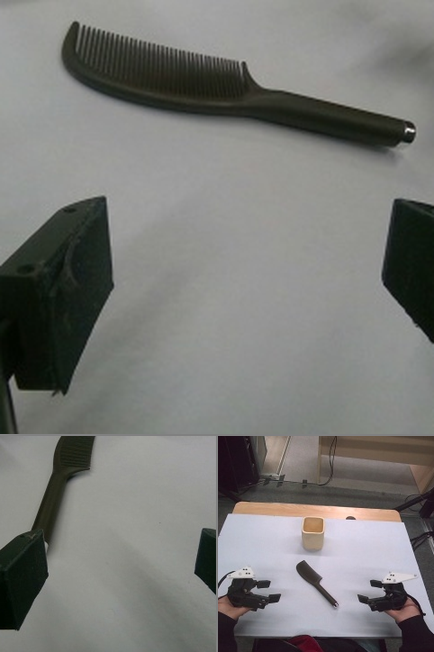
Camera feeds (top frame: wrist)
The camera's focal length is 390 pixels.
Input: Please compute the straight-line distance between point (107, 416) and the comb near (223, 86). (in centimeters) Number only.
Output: 18.0
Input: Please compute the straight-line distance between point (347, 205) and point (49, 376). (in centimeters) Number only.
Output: 19.5
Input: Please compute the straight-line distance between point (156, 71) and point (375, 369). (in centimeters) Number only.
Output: 18.9
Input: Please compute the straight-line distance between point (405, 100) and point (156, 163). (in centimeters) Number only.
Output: 23.4
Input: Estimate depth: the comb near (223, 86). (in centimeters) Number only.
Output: 23.0
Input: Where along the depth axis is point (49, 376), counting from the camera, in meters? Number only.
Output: 0.067
